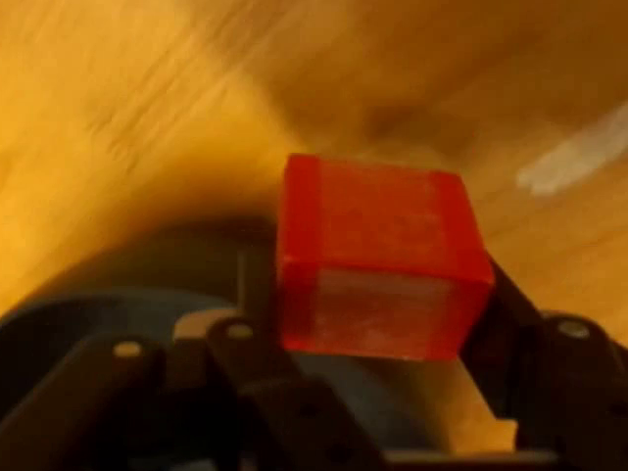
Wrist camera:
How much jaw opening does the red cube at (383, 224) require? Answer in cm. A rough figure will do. My estimate is 4 cm.
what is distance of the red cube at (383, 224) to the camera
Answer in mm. Close to 157 mm.
